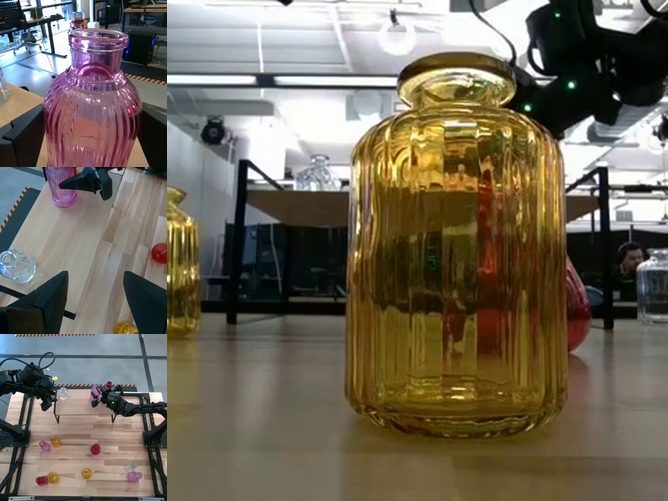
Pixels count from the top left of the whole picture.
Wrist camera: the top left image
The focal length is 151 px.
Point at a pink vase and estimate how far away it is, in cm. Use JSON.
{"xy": [92, 106], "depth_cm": 8.0}
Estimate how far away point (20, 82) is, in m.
2.394
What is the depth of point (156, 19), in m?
2.861
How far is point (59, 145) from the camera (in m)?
0.090
